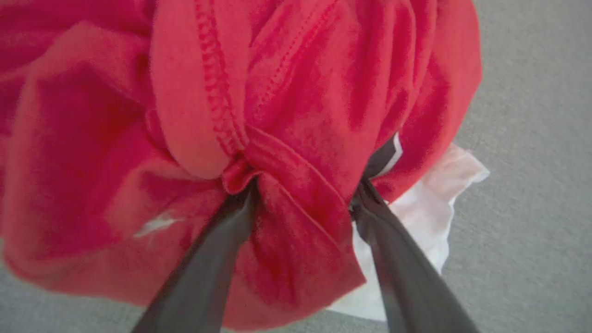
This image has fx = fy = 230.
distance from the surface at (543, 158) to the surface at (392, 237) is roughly 13cm
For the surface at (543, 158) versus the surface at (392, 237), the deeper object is the surface at (543, 158).
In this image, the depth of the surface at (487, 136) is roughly 12cm.
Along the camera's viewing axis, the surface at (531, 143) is 12cm out.
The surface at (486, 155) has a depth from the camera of 12cm.
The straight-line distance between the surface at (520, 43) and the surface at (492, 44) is 2cm.
